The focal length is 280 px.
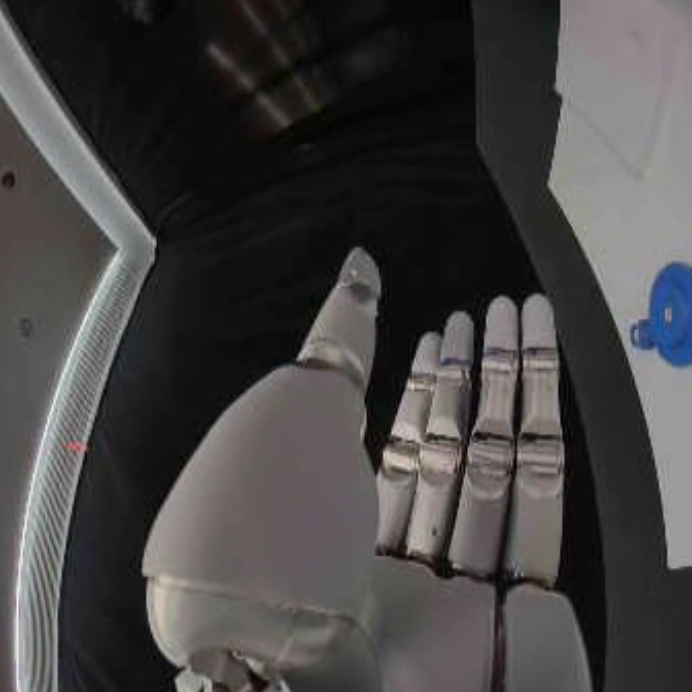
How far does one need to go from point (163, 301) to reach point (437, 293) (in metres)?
1.196

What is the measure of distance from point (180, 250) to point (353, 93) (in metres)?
1.054

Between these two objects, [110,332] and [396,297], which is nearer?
[396,297]

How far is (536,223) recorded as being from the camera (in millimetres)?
375

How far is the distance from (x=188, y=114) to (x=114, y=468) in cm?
122.3

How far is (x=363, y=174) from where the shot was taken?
1.038 meters

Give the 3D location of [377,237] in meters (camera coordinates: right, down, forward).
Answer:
(0.099, -0.276, 0.862)

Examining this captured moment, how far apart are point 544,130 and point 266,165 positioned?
1.190 m

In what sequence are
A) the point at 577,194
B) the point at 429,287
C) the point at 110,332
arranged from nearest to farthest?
1. the point at 577,194
2. the point at 429,287
3. the point at 110,332

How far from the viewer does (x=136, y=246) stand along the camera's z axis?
134.3 cm

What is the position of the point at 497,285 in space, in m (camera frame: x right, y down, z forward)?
(0.382, -0.132, 0.645)

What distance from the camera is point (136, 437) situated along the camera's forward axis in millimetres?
835

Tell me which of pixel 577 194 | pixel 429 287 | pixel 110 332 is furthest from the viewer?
pixel 110 332

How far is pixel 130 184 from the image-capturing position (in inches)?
47.22

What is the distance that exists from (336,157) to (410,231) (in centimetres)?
53.4

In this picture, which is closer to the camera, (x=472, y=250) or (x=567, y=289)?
(x=567, y=289)

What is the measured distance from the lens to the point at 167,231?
1453 mm

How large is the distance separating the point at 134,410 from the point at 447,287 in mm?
1164

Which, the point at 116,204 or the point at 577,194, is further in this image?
the point at 116,204

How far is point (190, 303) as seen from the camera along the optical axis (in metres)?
1.062

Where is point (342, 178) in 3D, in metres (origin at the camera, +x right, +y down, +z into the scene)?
(-0.013, -0.549, 1.072)

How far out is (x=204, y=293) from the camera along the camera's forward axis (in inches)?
41.49

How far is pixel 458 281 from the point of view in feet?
2.285
